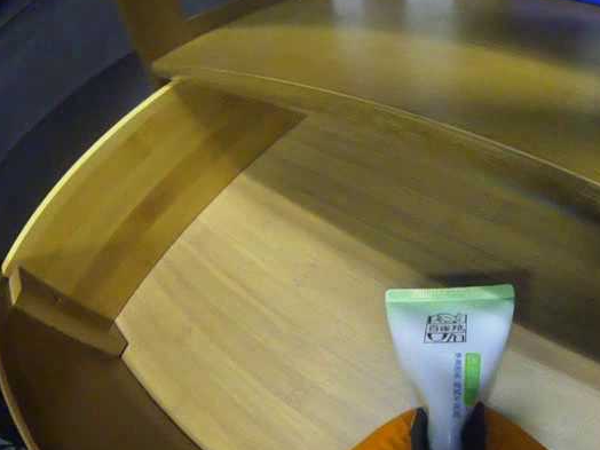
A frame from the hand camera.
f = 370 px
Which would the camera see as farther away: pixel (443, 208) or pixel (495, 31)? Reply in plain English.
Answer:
Pixel (443, 208), by depth.
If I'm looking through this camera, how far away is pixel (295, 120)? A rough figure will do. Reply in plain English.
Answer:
Roughly 12 in from the viewpoint.
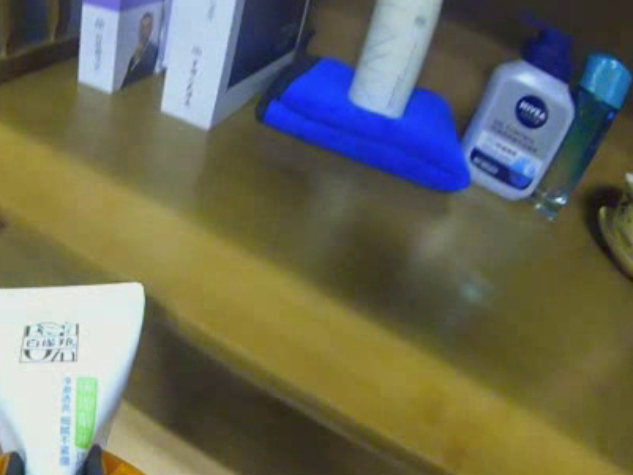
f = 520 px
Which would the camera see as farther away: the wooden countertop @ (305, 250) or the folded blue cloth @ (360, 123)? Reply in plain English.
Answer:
The folded blue cloth, by depth.
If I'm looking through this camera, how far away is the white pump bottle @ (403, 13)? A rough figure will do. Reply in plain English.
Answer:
Roughly 13 in from the viewpoint.
